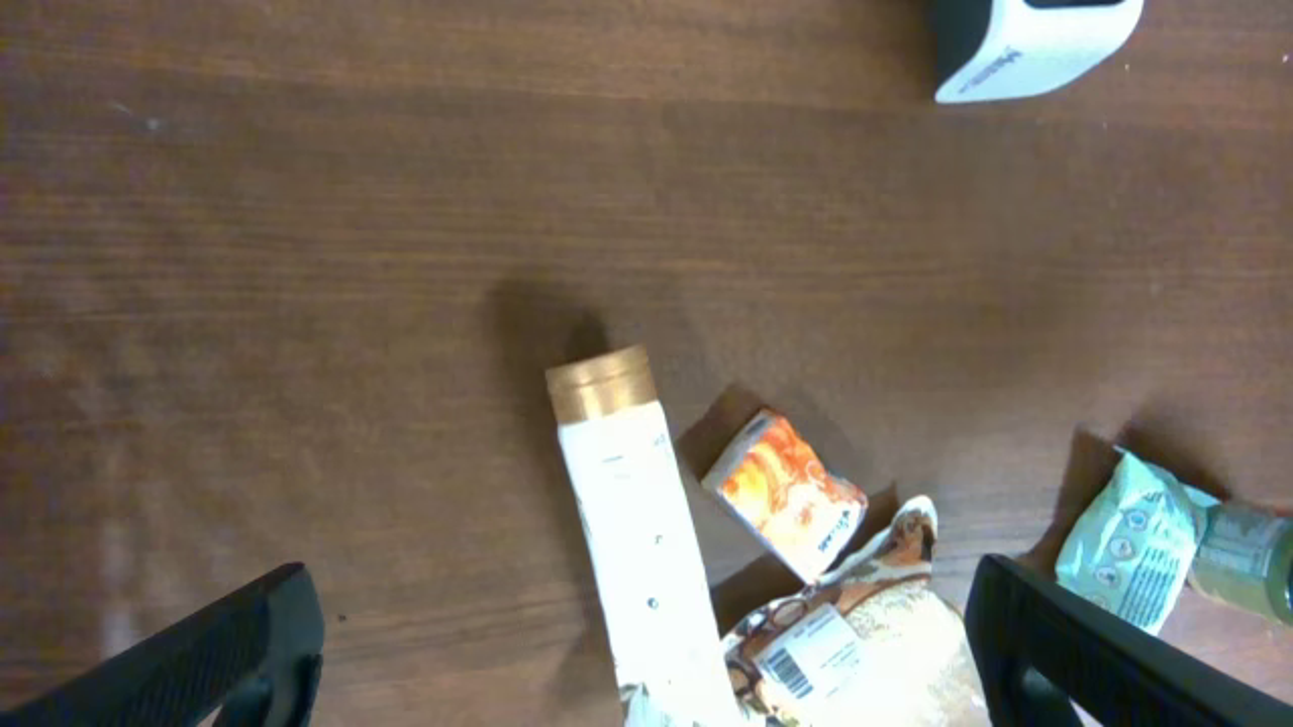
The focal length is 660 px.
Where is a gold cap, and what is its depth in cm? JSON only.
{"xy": [603, 384], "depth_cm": 28.2}
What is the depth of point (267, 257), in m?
0.294
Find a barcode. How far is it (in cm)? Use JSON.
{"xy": [782, 667], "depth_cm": 32.0}
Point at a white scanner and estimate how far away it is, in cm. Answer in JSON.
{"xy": [1021, 47], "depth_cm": 31.7}
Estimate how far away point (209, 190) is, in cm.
28.7
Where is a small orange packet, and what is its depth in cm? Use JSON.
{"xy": [801, 505], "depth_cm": 32.5}
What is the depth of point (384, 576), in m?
0.309
